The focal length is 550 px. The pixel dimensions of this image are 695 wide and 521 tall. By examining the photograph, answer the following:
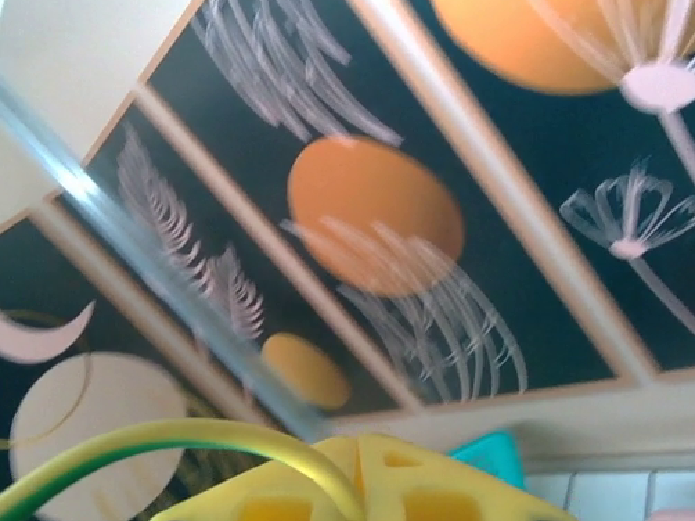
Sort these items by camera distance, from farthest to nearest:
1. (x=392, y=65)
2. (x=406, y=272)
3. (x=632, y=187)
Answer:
(x=406, y=272) > (x=392, y=65) > (x=632, y=187)

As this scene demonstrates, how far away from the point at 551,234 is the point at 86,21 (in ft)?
2.001

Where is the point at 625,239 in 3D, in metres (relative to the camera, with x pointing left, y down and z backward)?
(-0.265, -0.021, -0.520)

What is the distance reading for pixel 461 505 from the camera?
70 millimetres

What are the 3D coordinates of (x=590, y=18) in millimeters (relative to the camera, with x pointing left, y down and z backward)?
(-188, -187, -420)

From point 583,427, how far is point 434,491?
72.4cm

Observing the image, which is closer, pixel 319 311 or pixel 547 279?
pixel 547 279

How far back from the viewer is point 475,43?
472 mm

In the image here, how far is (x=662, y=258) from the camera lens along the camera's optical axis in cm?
51.4

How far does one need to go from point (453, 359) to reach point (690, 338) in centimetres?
28.6

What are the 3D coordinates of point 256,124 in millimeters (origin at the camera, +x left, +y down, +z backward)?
(107, -162, -648)

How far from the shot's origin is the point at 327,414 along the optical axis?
3.312 ft

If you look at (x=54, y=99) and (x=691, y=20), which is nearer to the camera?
(x=691, y=20)

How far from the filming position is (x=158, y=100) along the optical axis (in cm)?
70.2

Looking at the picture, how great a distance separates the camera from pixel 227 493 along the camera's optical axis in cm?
7.0

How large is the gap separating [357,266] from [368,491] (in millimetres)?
650

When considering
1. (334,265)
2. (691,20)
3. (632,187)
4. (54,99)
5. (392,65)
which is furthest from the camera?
(54,99)

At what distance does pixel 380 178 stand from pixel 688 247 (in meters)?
0.309

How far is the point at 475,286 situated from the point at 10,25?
2.367ft

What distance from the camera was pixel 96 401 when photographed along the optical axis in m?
0.820

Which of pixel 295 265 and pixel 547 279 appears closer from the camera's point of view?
pixel 547 279

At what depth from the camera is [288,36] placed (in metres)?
0.554

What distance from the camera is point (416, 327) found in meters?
0.741
